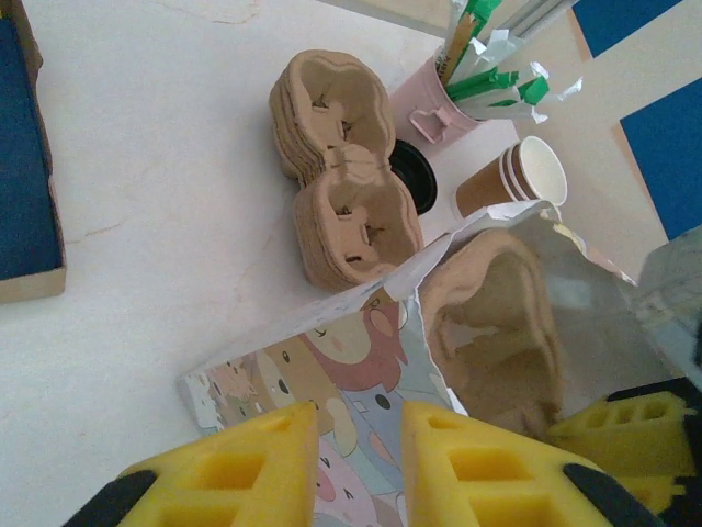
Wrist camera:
1. Need depth of the pulp cup carrier located at (x=494, y=318) from the camera. Roughly is fine.
The photo places the pulp cup carrier located at (x=494, y=318) at a depth of 21 centimeters.
2. Which is the more faraway one, the cartoon-printed paper bag located at (x=329, y=373) or the black lid located at (x=415, y=176)?
Measured from the camera, the farther of the cartoon-printed paper bag located at (x=329, y=373) and the black lid located at (x=415, y=176) is the black lid.
3. depth from camera for the spot at (x=216, y=76)
Roughly is fine.
Relative to the camera, the spot at (x=216, y=76) sits at a depth of 42 centimeters.
4. What is the distance between the camera and the spot at (x=154, y=282)? Roughly is fine.
Looking through the camera, the spot at (x=154, y=282) is about 33 centimeters away.
5. The black lid located at (x=415, y=176) and the cartoon-printed paper bag located at (x=329, y=373): distance? Roughly is fine.
The black lid located at (x=415, y=176) and the cartoon-printed paper bag located at (x=329, y=373) sit about 37 centimeters from each other.
6. For this photo, is the spot at (x=415, y=277) or the spot at (x=569, y=378) closer to the camera?
Checking the spot at (x=415, y=277) against the spot at (x=569, y=378), the one with less depth is the spot at (x=415, y=277).
7. Can you tell how far the spot at (x=429, y=22) is from the camera? Roughly is fine.
Along the camera's viewing axis, the spot at (x=429, y=22) is 70 centimeters out.
